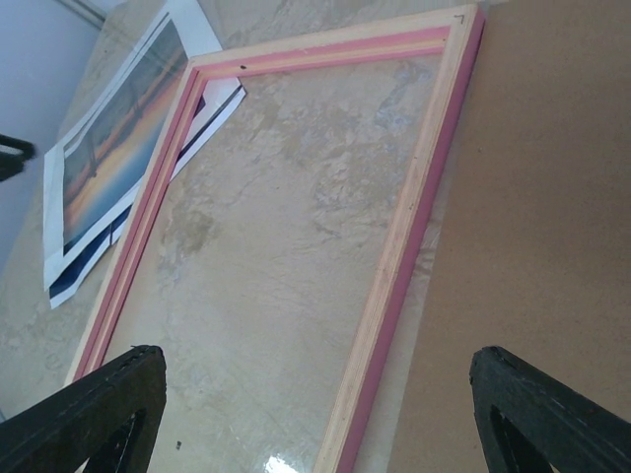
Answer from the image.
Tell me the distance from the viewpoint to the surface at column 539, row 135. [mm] About 219 millimetres.
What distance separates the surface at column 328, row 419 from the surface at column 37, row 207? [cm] About 69.3 centimetres.
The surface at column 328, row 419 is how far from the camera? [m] About 0.247 metres.
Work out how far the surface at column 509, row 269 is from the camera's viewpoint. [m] About 0.209 metres.
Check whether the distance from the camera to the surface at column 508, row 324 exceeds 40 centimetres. No.
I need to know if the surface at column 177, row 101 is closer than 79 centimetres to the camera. Yes.
